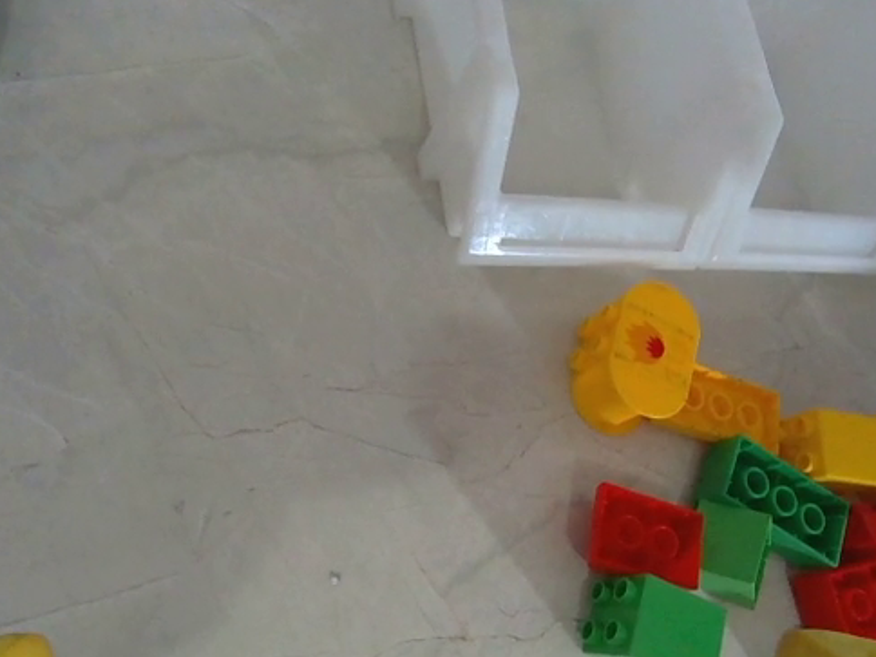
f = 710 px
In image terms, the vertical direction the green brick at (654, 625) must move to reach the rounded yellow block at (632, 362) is up.
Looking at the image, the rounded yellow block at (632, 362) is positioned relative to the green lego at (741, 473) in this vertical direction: up.
